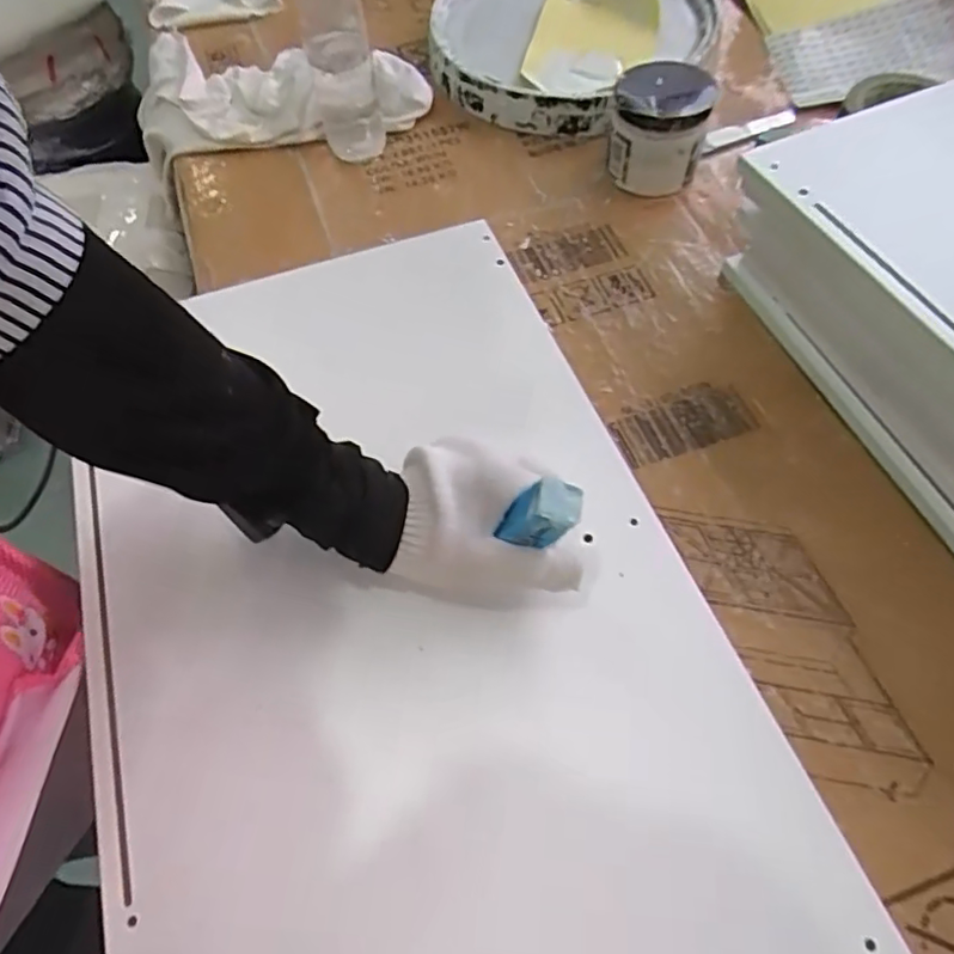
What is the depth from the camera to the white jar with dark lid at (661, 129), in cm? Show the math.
Edge pixels: (661, 60), (661, 197)
Real span across the view ≈ 11.5 cm
Apparent span = 197 - 60 = 137 px
Focal length ≈ 680 px
Distance from the camera = focal length · real span / apparent span = 680 · 11.5 / 137 = 57.1 cm
